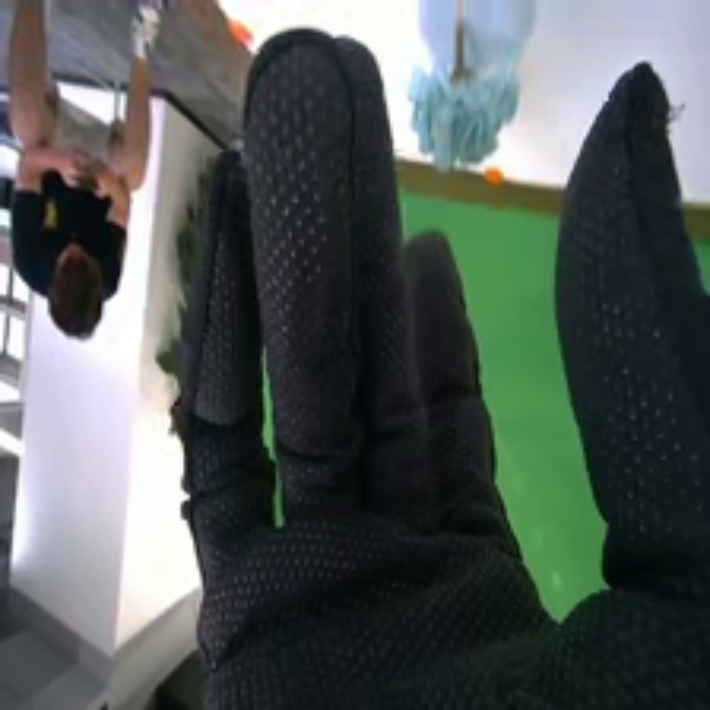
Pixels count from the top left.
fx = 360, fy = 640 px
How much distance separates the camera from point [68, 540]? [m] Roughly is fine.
2.8

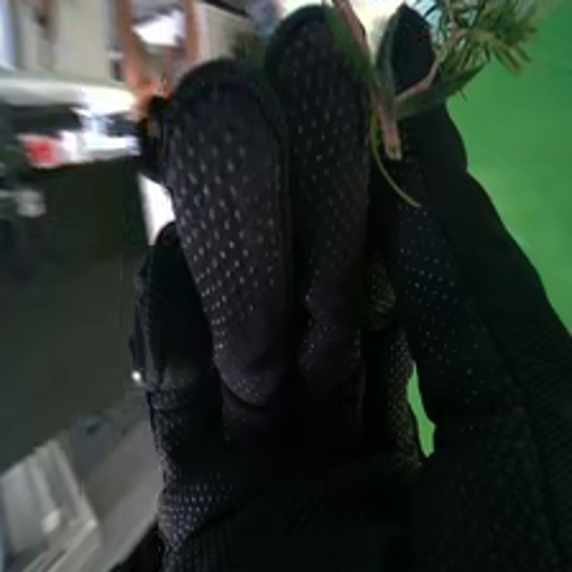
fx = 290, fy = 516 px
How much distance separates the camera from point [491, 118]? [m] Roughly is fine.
1.0

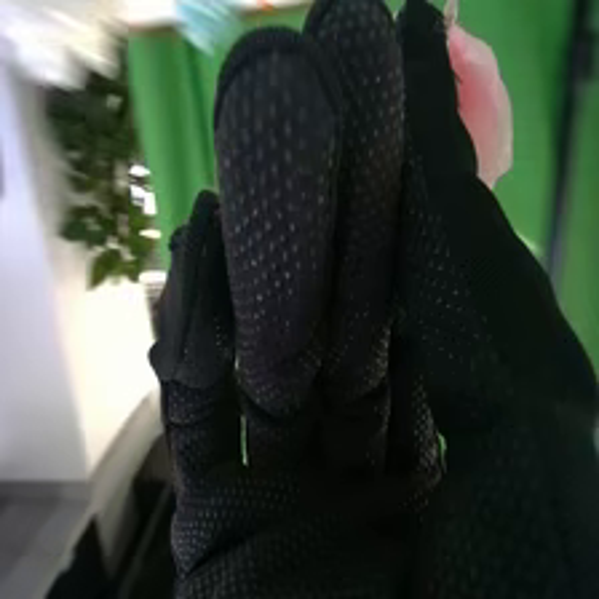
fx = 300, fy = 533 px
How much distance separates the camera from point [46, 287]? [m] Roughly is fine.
2.5

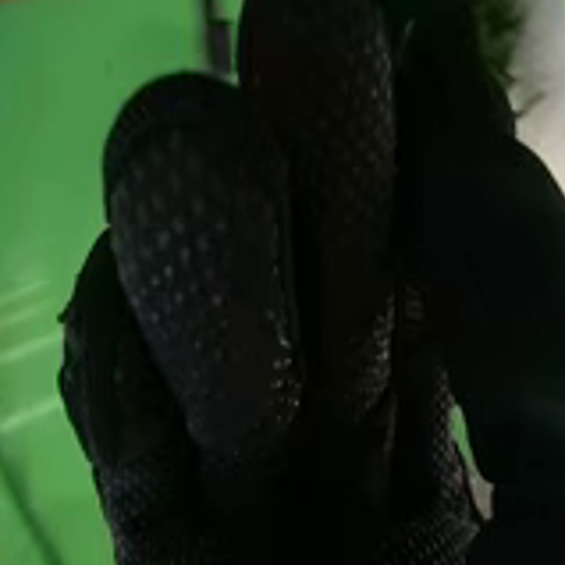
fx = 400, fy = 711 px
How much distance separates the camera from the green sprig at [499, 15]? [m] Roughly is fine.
2.5

